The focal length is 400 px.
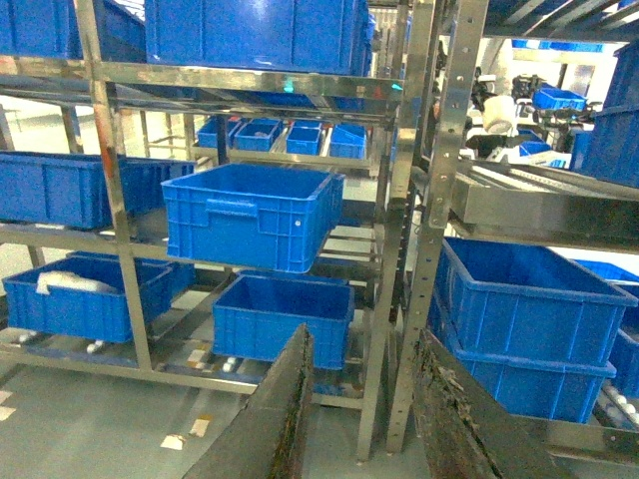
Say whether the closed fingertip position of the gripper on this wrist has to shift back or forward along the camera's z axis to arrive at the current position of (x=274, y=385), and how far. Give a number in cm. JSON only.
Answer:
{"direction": "back", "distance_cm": 2.5}

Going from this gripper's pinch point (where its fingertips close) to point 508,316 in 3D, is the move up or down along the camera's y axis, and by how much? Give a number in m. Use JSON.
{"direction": "down", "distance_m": 0.124}

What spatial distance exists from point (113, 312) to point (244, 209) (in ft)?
2.36

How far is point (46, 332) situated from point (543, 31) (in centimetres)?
183.5

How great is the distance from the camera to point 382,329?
97.9 centimetres

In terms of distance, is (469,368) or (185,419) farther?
(185,419)

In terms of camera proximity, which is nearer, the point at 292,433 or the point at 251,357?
the point at 292,433

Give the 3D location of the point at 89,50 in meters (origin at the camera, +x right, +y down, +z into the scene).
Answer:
(-0.482, -0.409, 0.816)

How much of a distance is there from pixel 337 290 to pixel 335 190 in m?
0.41

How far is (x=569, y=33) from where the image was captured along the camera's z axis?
1.16 meters

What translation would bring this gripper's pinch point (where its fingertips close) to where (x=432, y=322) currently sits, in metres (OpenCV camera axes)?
(0.304, 0.191, 1.062)

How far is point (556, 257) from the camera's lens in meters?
1.06

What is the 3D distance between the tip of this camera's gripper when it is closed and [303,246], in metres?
0.70

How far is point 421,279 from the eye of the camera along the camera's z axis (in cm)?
93.9

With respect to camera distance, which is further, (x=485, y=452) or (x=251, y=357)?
(x=251, y=357)

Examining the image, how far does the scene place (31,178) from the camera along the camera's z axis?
1.00 metres

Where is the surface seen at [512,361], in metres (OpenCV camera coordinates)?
(0.417, 0.250, 0.888)

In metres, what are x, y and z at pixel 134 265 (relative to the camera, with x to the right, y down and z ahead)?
(-0.475, 0.041, 0.996)

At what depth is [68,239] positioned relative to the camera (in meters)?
0.98

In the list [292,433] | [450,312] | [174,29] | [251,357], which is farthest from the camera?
[251,357]

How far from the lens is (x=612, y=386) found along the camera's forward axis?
100.6 centimetres

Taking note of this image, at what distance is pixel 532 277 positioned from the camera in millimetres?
1160

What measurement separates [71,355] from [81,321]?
0.10 m

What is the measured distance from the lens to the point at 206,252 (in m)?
0.83

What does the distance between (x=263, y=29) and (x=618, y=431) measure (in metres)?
1.16

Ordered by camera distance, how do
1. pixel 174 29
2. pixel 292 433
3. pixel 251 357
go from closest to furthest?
1. pixel 292 433
2. pixel 174 29
3. pixel 251 357

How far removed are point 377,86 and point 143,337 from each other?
34.52 inches
